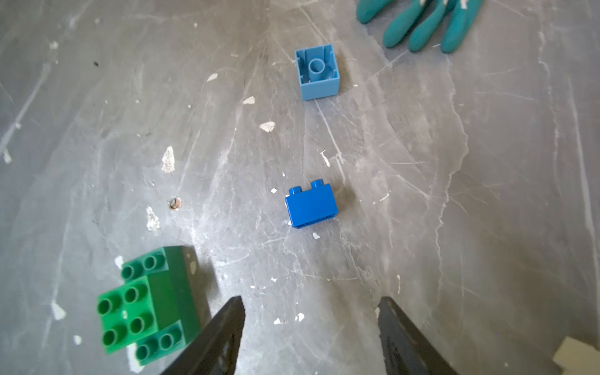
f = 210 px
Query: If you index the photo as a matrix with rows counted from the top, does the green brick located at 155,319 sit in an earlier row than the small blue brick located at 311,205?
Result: no
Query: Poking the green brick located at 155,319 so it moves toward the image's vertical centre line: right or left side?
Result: left
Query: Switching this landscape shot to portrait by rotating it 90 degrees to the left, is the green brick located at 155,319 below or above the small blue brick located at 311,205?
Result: below
